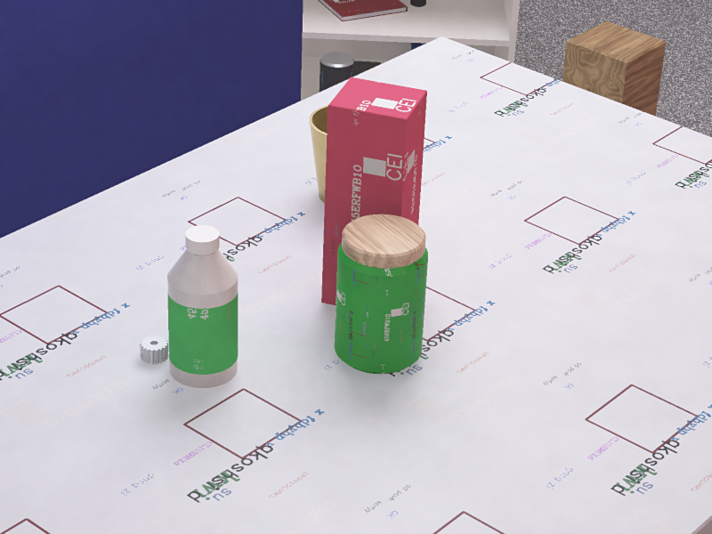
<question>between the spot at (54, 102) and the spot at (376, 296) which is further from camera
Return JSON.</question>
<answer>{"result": "spot at (54, 102)"}</answer>
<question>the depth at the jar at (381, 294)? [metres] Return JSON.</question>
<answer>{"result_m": 1.58}</answer>
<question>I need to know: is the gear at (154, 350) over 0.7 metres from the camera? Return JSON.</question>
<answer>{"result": true}</answer>
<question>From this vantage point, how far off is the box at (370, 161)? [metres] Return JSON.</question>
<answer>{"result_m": 1.63}</answer>
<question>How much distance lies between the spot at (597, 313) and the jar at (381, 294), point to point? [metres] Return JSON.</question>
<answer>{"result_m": 0.27}</answer>
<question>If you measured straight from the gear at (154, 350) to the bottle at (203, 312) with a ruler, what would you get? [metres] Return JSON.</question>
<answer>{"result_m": 0.09}</answer>
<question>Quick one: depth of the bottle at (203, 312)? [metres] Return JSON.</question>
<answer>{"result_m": 1.56}</answer>
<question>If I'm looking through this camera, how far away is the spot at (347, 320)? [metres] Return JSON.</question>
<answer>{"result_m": 1.61}</answer>
